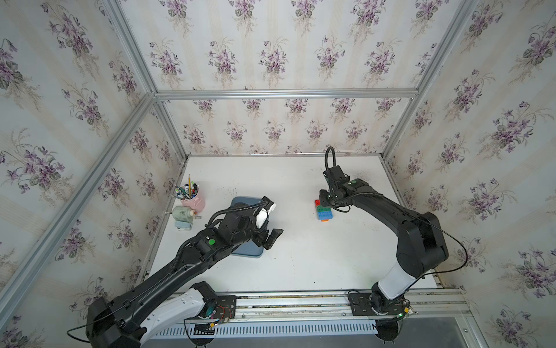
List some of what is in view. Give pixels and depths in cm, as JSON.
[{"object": "aluminium base rail", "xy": [309, 314], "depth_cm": 74.0}]
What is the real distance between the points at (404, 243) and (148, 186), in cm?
99.5
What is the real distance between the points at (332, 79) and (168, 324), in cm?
105.4
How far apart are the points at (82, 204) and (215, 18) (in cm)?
75.2
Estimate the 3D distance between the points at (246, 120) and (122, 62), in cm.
54.2
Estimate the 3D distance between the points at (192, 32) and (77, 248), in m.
0.820
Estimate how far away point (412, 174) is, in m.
1.064
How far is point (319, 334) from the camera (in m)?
0.707
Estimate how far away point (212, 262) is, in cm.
51.8
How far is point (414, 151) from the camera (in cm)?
103.9
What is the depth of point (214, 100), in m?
1.023
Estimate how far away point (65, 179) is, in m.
0.580
